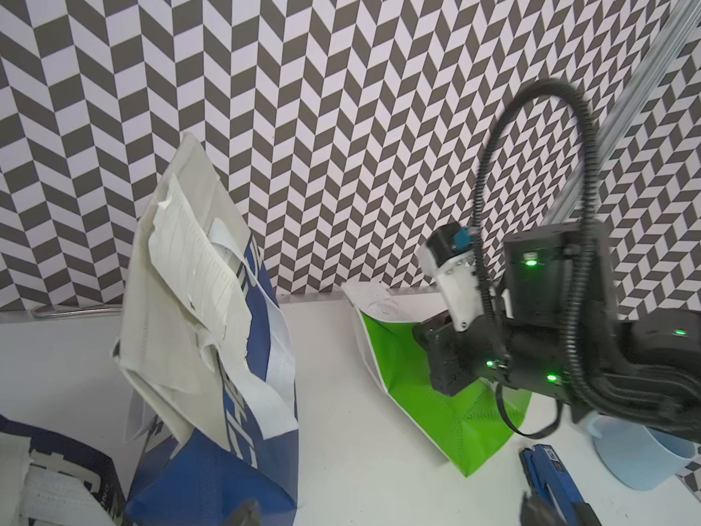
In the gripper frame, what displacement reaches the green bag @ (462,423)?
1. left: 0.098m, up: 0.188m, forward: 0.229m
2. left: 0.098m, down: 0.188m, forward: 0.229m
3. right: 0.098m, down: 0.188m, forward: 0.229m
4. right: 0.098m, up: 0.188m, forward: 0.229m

3.

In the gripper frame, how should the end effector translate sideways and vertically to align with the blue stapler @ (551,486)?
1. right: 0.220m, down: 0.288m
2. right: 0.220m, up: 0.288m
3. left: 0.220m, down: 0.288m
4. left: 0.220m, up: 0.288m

1.

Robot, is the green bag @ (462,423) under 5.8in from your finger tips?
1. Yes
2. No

2.

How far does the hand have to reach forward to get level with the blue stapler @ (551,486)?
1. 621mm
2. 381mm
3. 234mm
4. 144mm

3.

